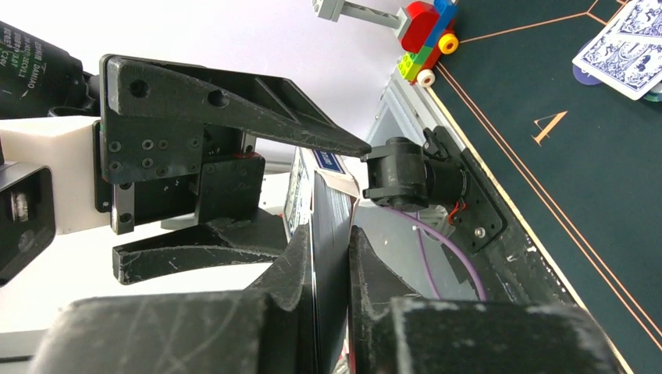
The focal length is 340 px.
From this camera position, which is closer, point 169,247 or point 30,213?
point 30,213

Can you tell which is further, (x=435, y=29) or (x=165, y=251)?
(x=435, y=29)

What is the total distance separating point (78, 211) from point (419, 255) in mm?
488

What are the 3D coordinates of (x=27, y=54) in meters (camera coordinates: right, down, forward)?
(-0.164, -0.073, 0.178)

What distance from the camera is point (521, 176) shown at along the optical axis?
0.40m

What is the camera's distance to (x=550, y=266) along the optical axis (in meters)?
0.36

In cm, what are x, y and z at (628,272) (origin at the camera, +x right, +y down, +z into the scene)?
(25.7, 7.1, 29.6)

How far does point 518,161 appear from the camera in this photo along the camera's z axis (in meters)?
0.41

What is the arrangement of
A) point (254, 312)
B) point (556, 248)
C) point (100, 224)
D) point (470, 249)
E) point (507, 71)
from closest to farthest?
point (254, 312), point (100, 224), point (556, 248), point (507, 71), point (470, 249)

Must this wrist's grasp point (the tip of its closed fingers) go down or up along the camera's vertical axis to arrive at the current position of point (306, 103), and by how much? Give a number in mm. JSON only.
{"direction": "up", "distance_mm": 77}

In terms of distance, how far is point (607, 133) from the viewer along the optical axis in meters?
0.32

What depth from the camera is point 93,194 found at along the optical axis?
6.61 inches

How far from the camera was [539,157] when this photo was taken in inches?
14.96

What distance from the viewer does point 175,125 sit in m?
0.17

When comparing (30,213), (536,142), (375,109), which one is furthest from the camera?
(375,109)

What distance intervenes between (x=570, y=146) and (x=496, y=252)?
15.2 cm

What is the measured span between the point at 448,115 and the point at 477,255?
21.7 cm

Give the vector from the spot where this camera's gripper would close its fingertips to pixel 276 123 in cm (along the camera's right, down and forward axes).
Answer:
(-2.8, -6.0, 2.0)

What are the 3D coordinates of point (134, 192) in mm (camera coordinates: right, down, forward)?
(-103, 1, 170)

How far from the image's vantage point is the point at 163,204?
0.599 feet

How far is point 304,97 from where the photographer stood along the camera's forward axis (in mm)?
198

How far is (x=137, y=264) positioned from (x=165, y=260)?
1.3 cm

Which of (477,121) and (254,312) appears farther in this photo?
(477,121)

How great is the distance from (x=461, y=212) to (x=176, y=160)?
40.1 cm

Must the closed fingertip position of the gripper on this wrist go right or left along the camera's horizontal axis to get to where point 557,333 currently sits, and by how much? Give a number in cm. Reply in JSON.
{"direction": "right", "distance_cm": 2.3}

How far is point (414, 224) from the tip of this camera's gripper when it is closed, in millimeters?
439

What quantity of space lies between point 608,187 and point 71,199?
412 mm
